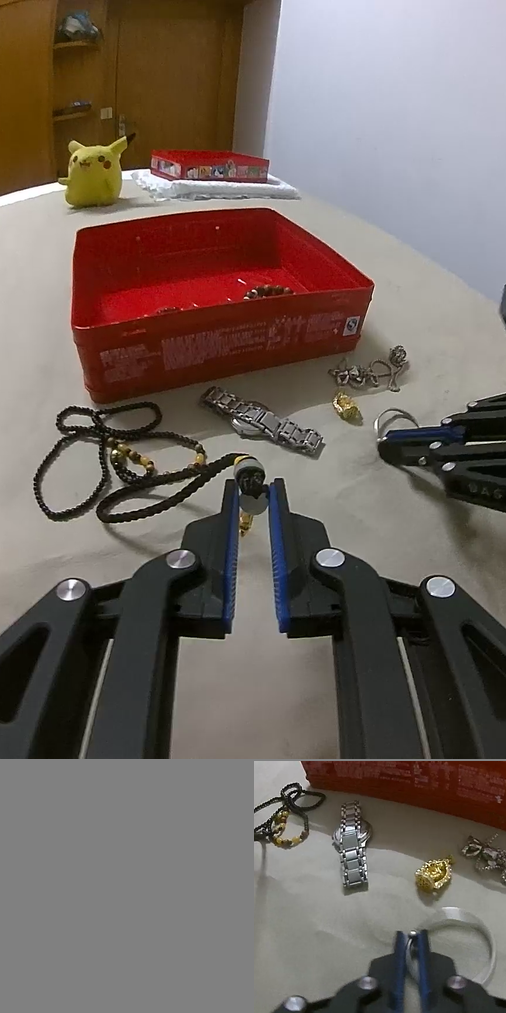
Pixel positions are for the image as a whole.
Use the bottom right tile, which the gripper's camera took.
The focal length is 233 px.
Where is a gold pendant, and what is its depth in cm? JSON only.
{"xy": [435, 876], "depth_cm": 14.2}
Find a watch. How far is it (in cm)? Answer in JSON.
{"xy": [354, 846], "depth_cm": 16.0}
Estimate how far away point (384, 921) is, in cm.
13.4
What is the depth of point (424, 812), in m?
0.184
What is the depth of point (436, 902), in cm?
13.8
